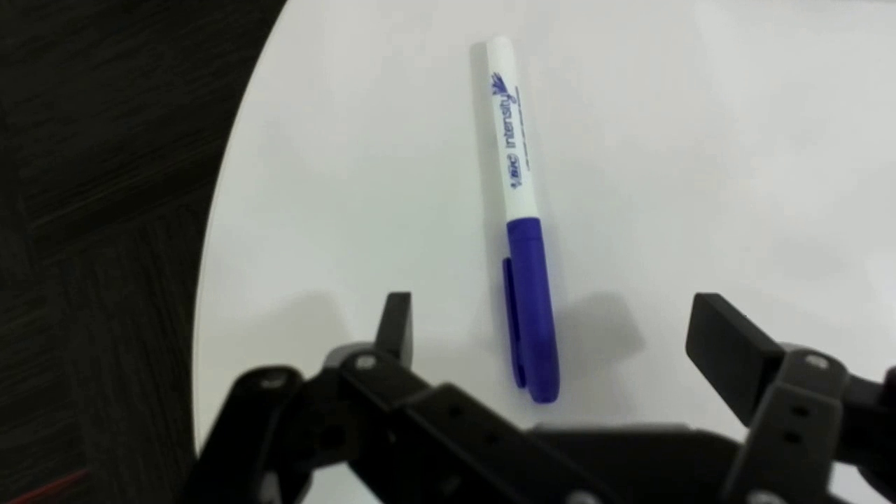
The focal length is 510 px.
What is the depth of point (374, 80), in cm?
21.1
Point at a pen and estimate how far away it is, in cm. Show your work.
Position in the image: (527, 291)
Opposite edges: (503, 37), (538, 401)
Size in the image = √((538 - 503)² + (401 - 37)²) = 366 px
Physical size ≈ 13.6 cm
Depth = focal length × physical size / size in the image = 510 × 13.6 / 366 = 19.0 cm
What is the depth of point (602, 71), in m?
0.20
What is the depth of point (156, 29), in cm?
106.4
